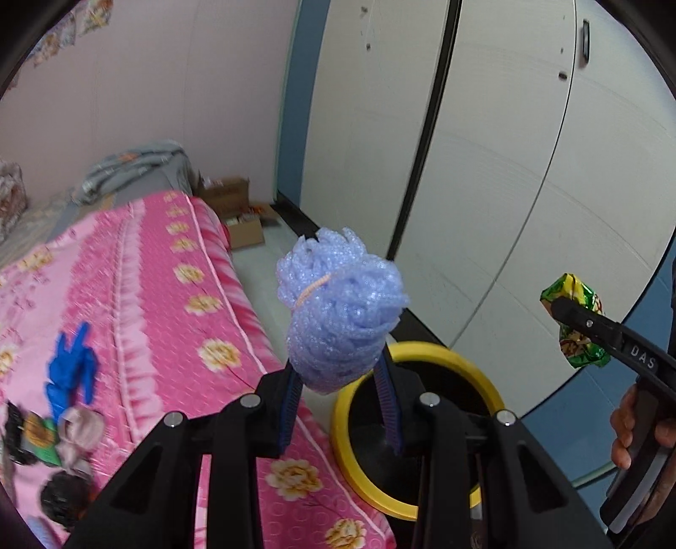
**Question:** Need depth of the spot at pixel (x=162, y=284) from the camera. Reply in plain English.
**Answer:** 34.4 centimetres.

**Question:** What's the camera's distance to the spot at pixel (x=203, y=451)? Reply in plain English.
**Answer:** Maybe 6.0 centimetres.

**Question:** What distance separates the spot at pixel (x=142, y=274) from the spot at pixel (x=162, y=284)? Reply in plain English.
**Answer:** 5.9 centimetres

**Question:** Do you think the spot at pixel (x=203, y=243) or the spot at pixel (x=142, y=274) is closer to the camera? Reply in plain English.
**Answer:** The spot at pixel (x=142, y=274), by the look of it.

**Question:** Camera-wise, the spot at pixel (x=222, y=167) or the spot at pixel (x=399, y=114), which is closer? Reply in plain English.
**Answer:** the spot at pixel (x=399, y=114)

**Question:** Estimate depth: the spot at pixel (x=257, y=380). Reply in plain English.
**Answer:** Looks like 28.0 centimetres.

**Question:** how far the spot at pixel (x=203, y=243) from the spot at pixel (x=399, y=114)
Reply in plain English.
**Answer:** Straight line: 72.8 centimetres.

